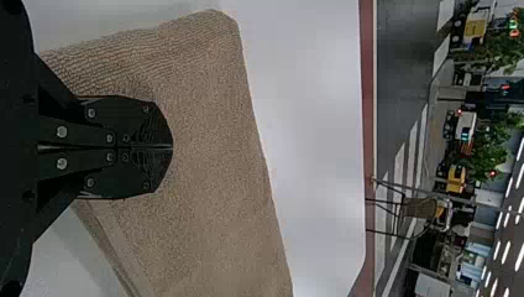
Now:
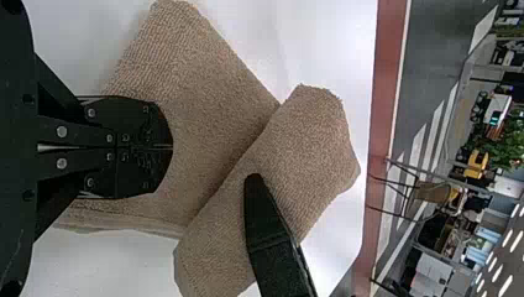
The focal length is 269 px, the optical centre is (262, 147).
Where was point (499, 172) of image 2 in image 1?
[478, 185]
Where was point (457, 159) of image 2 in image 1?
[438, 175]
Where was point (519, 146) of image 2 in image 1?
[491, 159]
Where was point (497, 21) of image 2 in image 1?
[452, 48]
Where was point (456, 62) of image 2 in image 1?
[423, 85]
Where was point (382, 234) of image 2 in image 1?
[377, 257]
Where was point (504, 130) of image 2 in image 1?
[475, 145]
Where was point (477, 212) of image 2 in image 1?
[464, 226]
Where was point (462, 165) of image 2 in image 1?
[443, 180]
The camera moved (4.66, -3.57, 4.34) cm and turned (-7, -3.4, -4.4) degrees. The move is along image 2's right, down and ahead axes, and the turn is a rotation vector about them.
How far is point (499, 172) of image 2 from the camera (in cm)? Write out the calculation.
Same point in image 1: (478, 185)
Lens distortion: small
Without the rotation = (478, 185) rotated by (7, 3.4, 4.4) degrees = (500, 171)
Parallax in x = 500 − 499 = 1 px, too small to triangulate
Depth by eye ≈ 806.9 cm
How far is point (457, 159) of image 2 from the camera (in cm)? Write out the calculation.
Same point in image 1: (438, 175)
Lens distortion: small
Without the rotation = (438, 175) rotated by (7, 3.4, 4.4) degrees = (459, 157)
Parallax in x = 459 − 457 = 2 px, too small to triangulate
Depth by eye ≈ 724.1 cm
